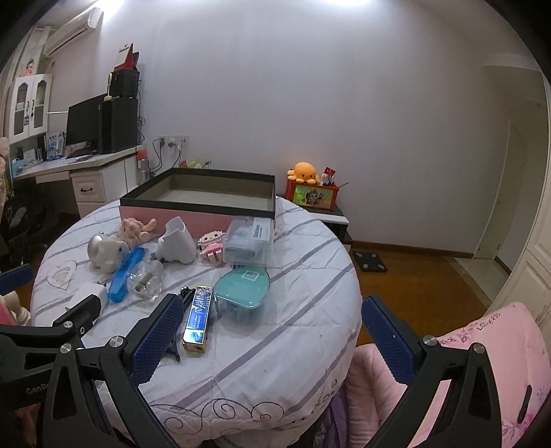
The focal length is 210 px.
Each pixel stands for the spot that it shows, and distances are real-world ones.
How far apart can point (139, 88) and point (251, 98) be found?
874mm

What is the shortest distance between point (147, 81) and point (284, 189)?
136.5 centimetres

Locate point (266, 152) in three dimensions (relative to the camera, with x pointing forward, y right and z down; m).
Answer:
(1.390, -0.034, -0.575)

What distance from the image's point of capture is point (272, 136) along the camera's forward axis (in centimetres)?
133.5

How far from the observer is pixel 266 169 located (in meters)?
1.451

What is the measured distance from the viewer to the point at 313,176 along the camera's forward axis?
1.284 metres

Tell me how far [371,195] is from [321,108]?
79.0 centimetres

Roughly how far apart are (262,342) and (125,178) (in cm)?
142.8

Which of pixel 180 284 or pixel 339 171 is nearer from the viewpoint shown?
pixel 180 284

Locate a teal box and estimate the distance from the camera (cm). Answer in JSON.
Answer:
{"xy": [243, 291], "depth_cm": 20.5}

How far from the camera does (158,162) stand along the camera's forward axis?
136.1 cm

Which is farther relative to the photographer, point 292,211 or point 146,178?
point 146,178

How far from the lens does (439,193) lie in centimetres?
152.9

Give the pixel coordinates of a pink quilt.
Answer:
(515, 353)

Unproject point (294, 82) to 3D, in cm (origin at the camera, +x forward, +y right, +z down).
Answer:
(114.2, 15.4, -102.4)

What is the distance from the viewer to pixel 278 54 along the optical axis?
103.1cm

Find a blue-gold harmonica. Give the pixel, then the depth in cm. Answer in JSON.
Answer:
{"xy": [198, 312], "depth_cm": 19.2}

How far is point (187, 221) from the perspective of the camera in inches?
12.61

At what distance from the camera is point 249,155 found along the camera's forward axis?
4.575ft

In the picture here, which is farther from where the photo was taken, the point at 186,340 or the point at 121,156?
the point at 121,156
